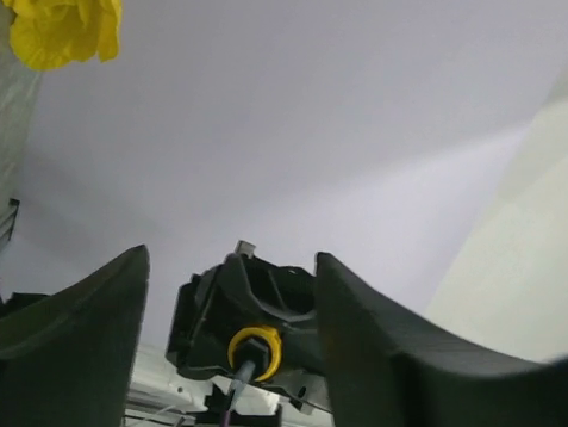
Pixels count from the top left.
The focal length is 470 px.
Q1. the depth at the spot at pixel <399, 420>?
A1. 0.066 m

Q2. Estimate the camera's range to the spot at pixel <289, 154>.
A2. 0.817 m

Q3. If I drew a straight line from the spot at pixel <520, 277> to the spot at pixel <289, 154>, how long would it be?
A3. 0.701 m

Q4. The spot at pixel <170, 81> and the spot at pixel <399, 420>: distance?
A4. 0.734 m

